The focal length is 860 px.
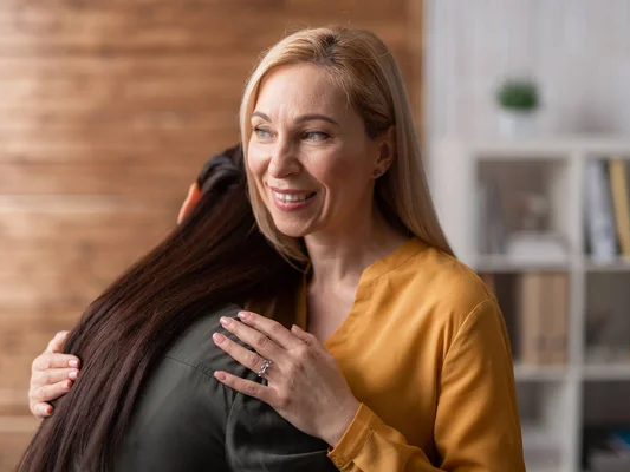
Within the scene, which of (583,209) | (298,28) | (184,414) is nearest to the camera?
(184,414)

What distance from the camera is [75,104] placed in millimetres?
3522

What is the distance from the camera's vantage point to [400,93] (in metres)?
1.58

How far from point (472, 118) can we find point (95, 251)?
1.68 m

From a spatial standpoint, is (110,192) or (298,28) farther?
(110,192)

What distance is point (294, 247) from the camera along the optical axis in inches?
69.2

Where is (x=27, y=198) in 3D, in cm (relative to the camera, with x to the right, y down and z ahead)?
(-119, -15, 355)

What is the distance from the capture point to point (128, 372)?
4.42ft

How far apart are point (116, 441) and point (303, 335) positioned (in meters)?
0.35

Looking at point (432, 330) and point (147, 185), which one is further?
point (147, 185)

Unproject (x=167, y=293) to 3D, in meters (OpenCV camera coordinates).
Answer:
(-0.26, 0.10, 1.51)

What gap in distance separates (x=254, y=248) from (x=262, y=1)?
6.62ft

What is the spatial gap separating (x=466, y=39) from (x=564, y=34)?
42cm

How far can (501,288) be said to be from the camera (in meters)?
3.41

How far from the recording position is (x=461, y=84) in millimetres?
3588

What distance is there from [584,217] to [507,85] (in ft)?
2.00

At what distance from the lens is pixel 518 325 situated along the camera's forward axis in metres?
3.37

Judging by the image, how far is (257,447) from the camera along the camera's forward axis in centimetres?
129

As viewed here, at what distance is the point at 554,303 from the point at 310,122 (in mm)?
2112

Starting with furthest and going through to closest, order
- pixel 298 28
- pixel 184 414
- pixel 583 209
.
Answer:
1. pixel 583 209
2. pixel 298 28
3. pixel 184 414

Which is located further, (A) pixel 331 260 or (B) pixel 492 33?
(B) pixel 492 33

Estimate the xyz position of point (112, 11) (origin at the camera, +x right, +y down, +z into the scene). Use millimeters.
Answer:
(-825, -919, 3491)

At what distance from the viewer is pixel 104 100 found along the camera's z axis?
3528 millimetres
